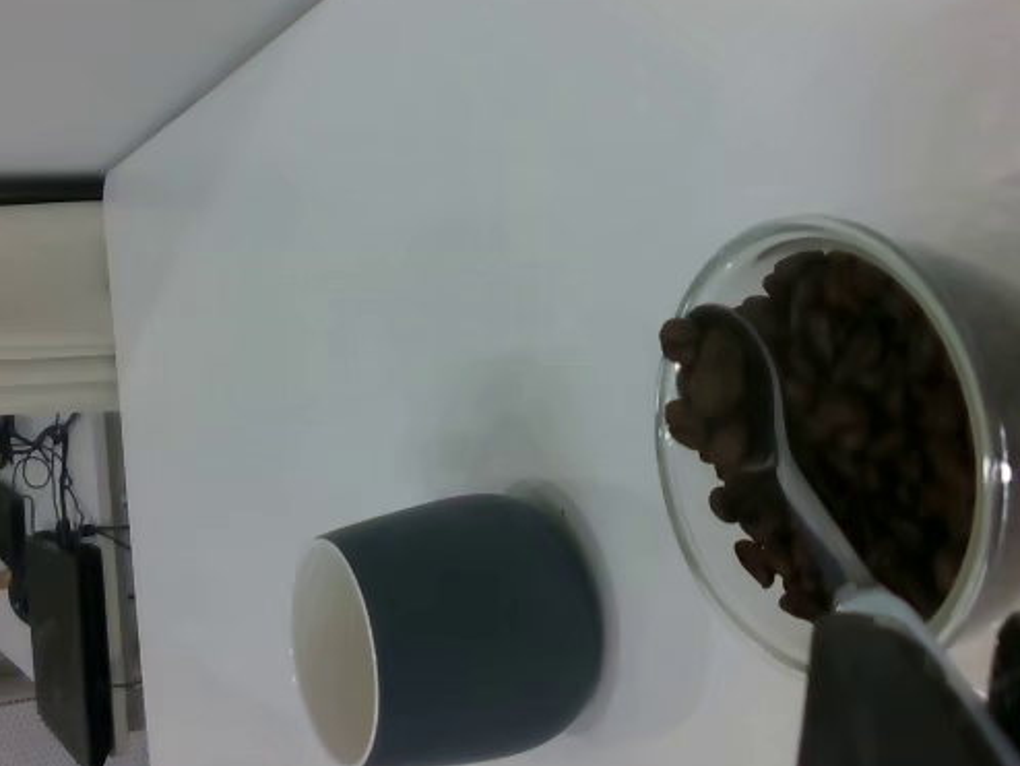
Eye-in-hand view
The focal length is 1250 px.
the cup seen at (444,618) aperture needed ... 0.110 m
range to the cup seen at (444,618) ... 0.404 m
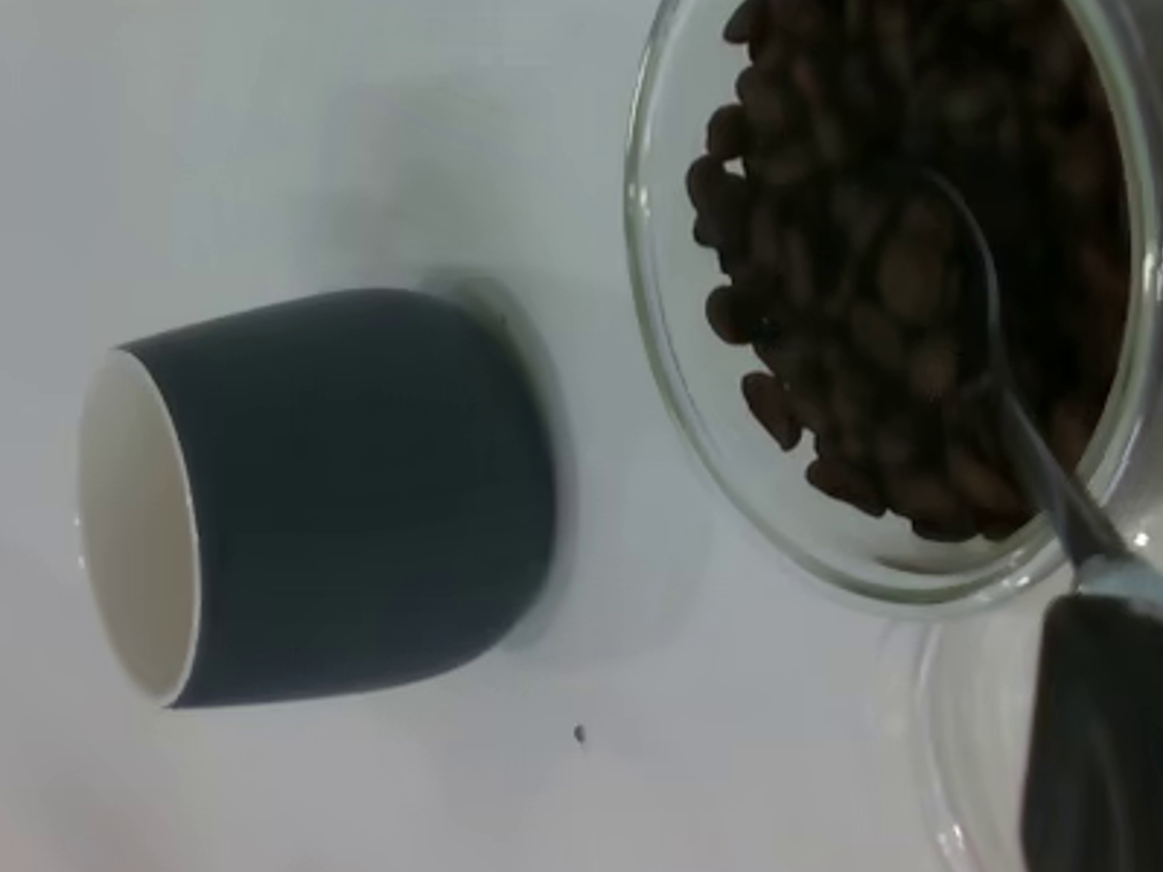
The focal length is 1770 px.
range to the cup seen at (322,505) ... 0.369 m
